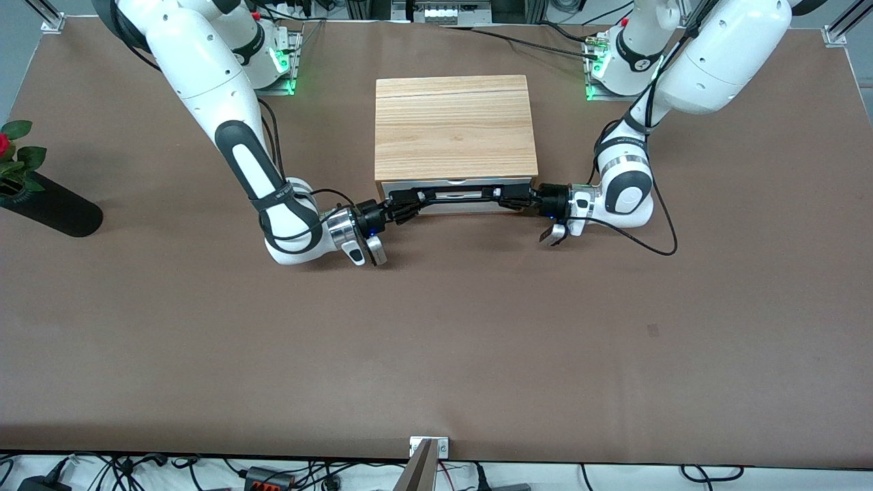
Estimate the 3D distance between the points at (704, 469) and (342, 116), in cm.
122.0
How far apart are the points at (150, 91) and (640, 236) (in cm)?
140.4
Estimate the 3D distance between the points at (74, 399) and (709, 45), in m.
1.417
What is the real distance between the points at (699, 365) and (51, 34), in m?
2.009
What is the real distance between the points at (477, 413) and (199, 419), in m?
0.615
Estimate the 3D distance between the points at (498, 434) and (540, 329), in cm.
25.3
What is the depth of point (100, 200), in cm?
116.1
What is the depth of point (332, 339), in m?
1.041
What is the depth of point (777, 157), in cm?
119.8
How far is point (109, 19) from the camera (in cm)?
66.9
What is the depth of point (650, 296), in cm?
107.5
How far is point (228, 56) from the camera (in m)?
0.700
